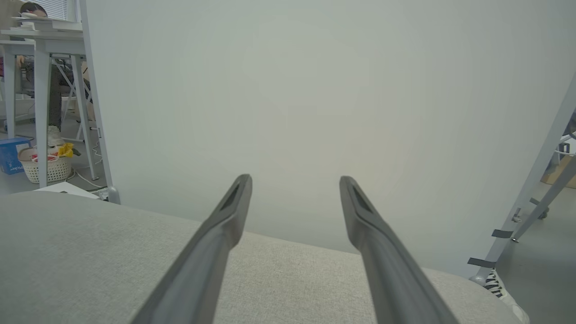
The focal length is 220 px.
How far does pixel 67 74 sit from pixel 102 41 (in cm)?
206.7

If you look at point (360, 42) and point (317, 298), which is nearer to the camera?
point (317, 298)

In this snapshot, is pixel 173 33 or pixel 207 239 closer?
pixel 207 239

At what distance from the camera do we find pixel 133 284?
295 mm

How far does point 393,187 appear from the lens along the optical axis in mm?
544

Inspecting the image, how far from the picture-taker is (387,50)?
18.08 inches

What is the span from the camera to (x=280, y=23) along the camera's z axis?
493 mm

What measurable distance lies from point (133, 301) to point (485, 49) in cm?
72.3

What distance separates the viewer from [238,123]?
0.591 m

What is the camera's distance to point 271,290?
316 millimetres

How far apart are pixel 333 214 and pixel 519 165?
43.1cm

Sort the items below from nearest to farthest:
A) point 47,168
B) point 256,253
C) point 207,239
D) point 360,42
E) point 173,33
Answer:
point 207,239, point 256,253, point 360,42, point 173,33, point 47,168

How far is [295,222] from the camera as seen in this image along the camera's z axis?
25.21 inches

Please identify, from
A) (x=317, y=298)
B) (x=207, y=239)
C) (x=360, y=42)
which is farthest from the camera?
(x=360, y=42)

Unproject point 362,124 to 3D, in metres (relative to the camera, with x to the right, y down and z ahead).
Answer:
(0.177, -0.086, 0.516)

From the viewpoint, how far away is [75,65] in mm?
1194

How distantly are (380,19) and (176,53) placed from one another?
502 mm

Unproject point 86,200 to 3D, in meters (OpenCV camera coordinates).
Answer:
(-0.459, 0.089, 0.494)

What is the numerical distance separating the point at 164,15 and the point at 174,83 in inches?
6.54

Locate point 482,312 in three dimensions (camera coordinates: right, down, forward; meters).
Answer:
(0.308, 0.236, 0.328)

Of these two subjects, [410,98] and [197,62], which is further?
[197,62]

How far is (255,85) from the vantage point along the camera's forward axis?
21.66 inches

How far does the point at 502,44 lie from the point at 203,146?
2.380ft
